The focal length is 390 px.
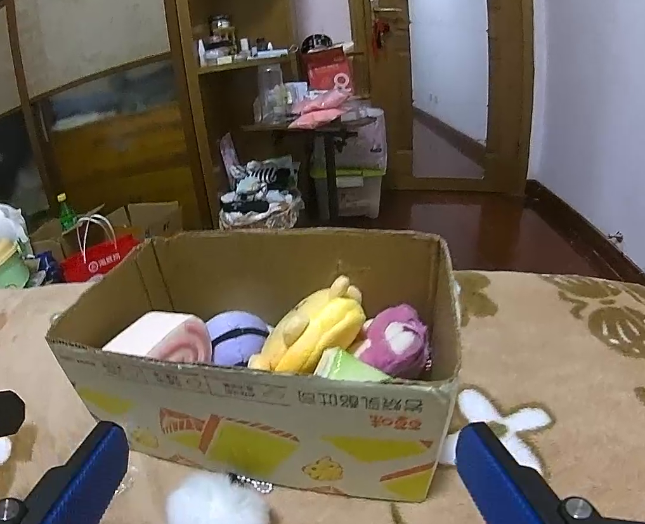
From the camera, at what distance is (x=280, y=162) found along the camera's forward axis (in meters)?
1.514

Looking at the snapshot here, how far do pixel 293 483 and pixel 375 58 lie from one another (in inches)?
71.94

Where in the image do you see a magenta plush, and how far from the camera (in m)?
(396, 342), 0.243 m

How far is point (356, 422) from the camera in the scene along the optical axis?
0.565 ft

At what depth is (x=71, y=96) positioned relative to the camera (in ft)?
4.008

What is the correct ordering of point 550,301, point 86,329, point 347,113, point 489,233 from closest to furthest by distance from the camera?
point 86,329 → point 550,301 → point 347,113 → point 489,233

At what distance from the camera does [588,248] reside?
1.426 m

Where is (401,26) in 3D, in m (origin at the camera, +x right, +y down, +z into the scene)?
(0.383, -1.113, 1.580)

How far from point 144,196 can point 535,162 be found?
1928mm

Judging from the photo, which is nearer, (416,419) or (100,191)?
(416,419)

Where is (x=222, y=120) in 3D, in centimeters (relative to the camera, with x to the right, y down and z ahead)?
(-35.8, -53.3, 135.5)

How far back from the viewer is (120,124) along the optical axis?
1.302m

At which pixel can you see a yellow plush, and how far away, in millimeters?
(314, 327), 236 millimeters

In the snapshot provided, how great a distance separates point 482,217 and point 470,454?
5.974 ft

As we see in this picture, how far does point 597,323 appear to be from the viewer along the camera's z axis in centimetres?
33.2

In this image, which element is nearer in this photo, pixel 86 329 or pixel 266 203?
pixel 86 329

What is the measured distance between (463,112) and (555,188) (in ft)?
1.970

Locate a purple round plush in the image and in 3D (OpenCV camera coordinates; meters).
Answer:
(238, 333), at (-0.064, 0.053, 0.288)

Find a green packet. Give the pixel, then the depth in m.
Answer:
(349,368), 0.206 m

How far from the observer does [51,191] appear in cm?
133.9

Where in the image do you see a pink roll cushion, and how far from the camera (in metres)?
(168,339), 0.238 metres

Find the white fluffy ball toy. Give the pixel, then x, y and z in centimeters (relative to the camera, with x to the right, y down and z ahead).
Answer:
(219, 517), at (-5.3, 13.2, 16.8)

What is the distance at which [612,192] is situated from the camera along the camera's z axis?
1250 millimetres
